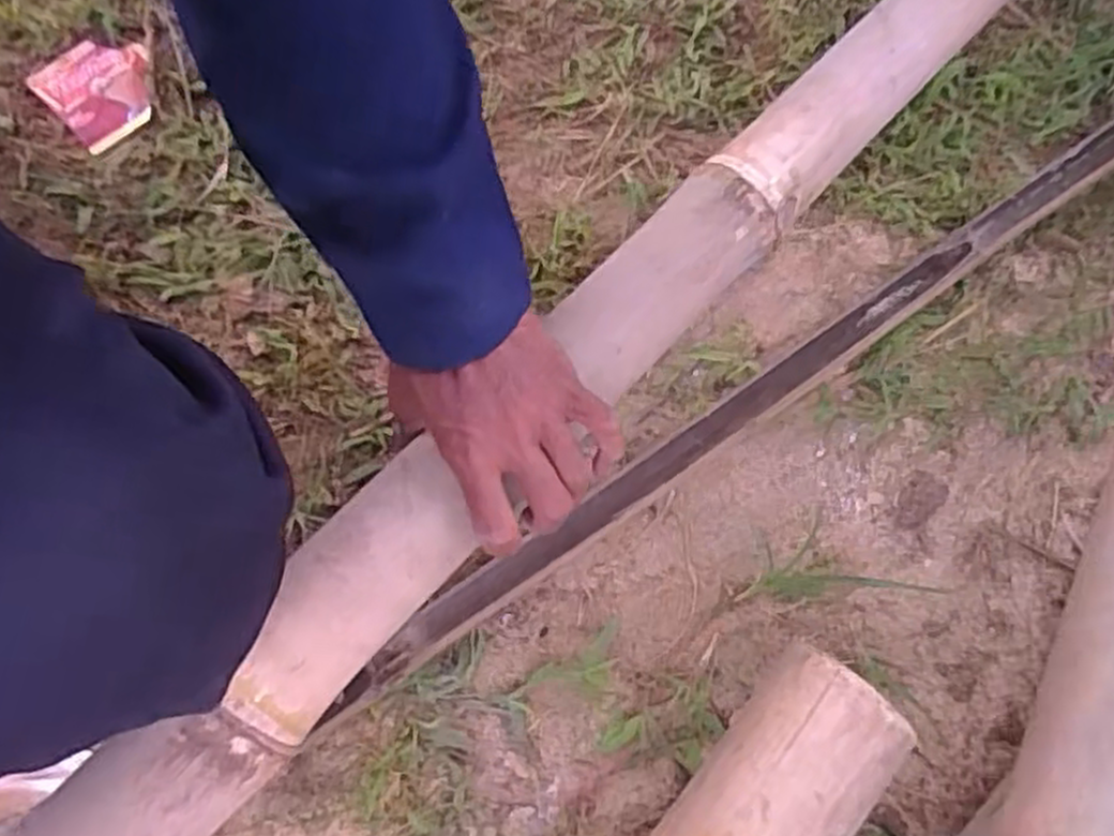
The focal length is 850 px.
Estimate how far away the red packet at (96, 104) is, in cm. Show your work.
Edge pixels: (51, 112), (147, 48)
Physical size ~ 9.1 cm
Size in the image = sqrt((147 - 51)**2 + (112 - 48)**2) = 115 px
Distance = focal length * physical size / size in the image = 850 * 9.1 / 115 = 67.3 cm
